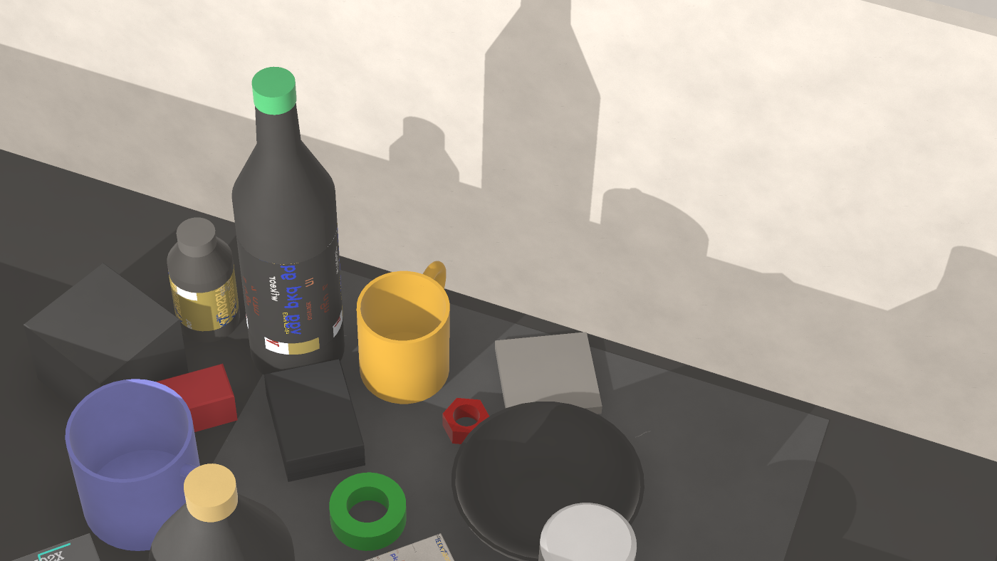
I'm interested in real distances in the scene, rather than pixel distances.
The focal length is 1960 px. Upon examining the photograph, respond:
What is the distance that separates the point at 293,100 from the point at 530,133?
1.675ft

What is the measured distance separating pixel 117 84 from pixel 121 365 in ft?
1.98

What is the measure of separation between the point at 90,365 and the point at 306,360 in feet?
0.55

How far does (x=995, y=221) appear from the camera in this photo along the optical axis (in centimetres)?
170.4

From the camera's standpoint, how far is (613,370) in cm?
157.9

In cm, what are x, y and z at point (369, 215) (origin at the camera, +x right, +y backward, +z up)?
(-13.3, -202.1, 6.7)

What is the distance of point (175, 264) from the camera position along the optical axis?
1533 millimetres

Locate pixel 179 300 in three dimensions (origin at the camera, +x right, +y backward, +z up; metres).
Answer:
(-0.253, -1.557, -0.016)

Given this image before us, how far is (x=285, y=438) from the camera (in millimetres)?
1495

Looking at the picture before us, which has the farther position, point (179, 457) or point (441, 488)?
point (441, 488)

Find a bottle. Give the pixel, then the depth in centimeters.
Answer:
[203, 282], 153.1 centimeters

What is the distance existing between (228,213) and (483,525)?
74.4 cm

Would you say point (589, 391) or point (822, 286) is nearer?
point (589, 391)

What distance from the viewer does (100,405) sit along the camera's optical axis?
1.45m

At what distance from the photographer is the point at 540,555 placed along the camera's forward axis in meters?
1.34

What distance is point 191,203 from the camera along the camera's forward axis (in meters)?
2.12

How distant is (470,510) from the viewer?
57.86 inches

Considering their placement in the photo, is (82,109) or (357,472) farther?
(82,109)
